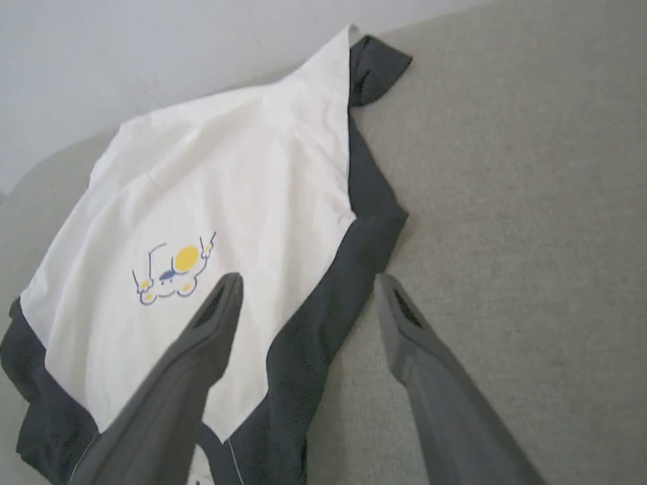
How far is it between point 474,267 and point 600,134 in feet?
0.419

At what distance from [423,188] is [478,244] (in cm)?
5.6

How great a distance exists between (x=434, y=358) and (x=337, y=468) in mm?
150

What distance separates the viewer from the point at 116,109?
666 mm

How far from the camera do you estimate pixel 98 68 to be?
1.931ft

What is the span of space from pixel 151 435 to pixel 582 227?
0.757 ft

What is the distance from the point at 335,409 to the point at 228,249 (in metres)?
0.143

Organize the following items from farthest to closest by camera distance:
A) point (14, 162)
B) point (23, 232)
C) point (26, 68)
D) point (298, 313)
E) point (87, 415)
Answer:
point (14, 162)
point (26, 68)
point (23, 232)
point (87, 415)
point (298, 313)

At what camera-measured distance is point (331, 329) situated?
20.5 cm

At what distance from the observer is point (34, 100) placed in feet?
2.151

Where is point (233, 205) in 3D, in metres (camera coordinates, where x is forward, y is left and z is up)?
(0.289, 0.079, 0.033)

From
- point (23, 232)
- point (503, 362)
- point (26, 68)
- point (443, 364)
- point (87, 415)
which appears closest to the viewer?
point (443, 364)

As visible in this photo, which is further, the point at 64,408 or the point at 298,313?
the point at 64,408

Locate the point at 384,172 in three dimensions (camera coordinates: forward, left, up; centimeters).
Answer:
(25.9, -4.7, 5.5)

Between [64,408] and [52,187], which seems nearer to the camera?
[64,408]

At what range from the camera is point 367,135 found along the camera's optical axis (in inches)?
11.27

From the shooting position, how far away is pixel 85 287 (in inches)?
11.61

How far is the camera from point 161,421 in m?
0.061

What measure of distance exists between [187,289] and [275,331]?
9.6cm

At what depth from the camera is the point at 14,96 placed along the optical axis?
0.650 meters

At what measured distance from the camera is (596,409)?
0.512 feet

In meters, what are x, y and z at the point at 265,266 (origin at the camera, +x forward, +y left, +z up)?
(0.240, 0.042, -0.018)
